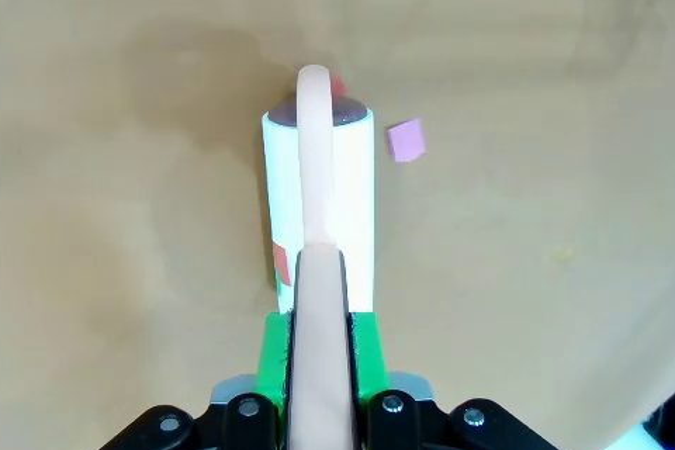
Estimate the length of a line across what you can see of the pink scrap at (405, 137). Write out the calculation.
Actual size ≈ 2.0 cm
Edge pixels: (403, 123), (409, 160)
Size in pixels = √((409 − 403)² + (160 − 123)²) = 37 px
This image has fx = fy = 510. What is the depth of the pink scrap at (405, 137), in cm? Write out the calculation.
Distance = focal length × actual size / size in pixels = 510 × 2.0 / 37 = 27.6 cm
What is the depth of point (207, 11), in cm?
19.8
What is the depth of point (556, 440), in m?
0.470
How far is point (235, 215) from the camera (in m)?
0.235
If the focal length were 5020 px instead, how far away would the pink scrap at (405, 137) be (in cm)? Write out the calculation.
Distance = focal length × actual size / size in pixels = 5020 × 2.0 / 37 = 271.4 cm
